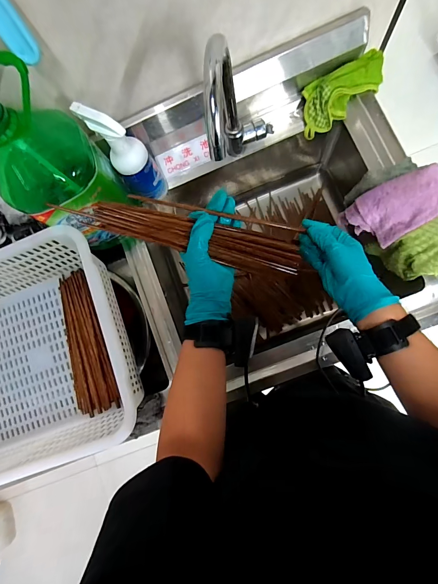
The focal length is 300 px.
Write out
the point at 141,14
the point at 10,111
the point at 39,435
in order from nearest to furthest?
the point at 10,111
the point at 141,14
the point at 39,435

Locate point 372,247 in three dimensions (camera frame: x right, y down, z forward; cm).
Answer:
(36.2, -10.4, 71.7)

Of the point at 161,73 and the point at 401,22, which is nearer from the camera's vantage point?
the point at 161,73

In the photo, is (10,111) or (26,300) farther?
(26,300)

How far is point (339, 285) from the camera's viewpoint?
41.3 centimetres

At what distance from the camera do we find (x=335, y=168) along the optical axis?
802 mm

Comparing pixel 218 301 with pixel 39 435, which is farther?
pixel 39 435

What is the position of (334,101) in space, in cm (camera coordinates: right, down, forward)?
(24.5, -40.3, 64.3)

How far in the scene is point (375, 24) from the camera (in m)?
0.609

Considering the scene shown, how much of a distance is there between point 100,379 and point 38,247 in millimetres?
273

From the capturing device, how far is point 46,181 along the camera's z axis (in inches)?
18.97

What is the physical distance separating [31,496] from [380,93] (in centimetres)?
270.1

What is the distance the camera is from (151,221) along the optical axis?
0.402 meters

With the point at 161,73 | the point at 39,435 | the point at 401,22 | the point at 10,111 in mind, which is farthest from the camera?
the point at 401,22

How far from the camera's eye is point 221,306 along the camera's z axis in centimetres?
42.3

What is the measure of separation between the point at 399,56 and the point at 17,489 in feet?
9.129

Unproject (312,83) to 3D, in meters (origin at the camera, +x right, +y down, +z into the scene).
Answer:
(0.198, -0.441, 0.642)

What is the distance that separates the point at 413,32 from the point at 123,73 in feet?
5.574

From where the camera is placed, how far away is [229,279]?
1.434ft

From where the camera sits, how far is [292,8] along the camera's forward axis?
1.732 ft

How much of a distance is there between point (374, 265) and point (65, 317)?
73.0 cm

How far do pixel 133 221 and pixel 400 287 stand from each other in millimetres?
591
